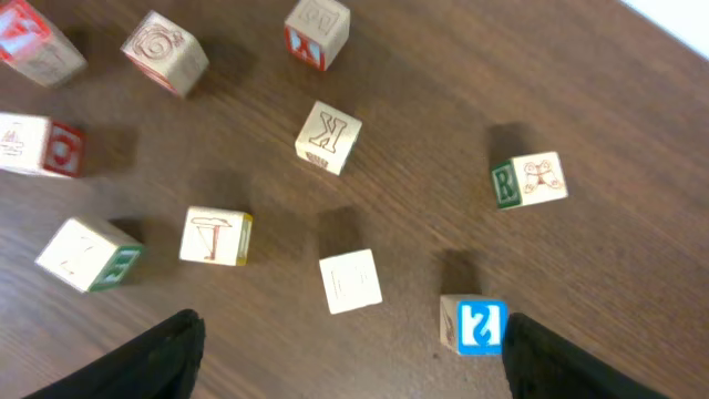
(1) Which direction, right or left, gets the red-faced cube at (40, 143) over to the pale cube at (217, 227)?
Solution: Right.
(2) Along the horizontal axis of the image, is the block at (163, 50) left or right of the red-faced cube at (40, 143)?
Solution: Right.
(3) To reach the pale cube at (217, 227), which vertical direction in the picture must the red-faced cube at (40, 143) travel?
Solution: Down.
